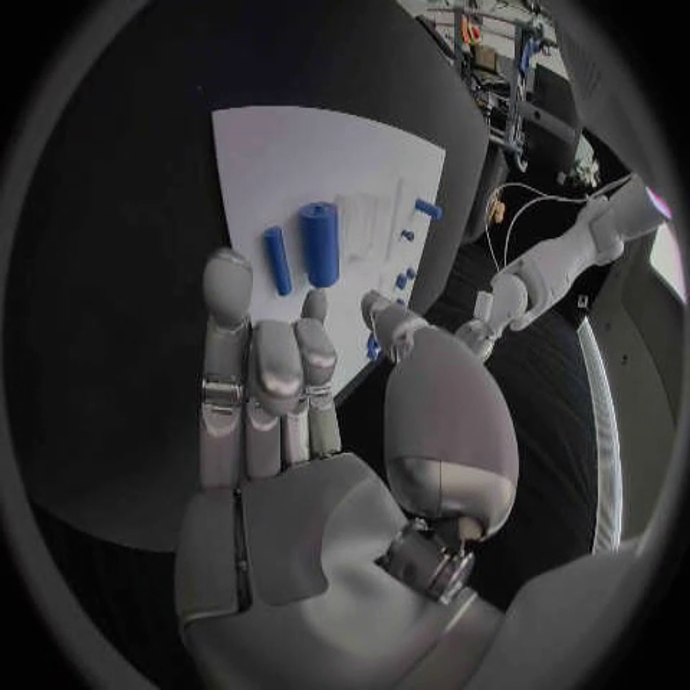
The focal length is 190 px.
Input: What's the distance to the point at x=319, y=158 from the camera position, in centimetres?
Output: 13.6 centimetres
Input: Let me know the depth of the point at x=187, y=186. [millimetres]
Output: 85 millimetres
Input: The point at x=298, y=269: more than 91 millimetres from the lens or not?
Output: Yes
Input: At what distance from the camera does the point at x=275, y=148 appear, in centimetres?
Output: 10.9 centimetres
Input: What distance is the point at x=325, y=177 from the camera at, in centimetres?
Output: 15.0 centimetres
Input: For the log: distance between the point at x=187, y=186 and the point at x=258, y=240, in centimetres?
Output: 6.4 centimetres
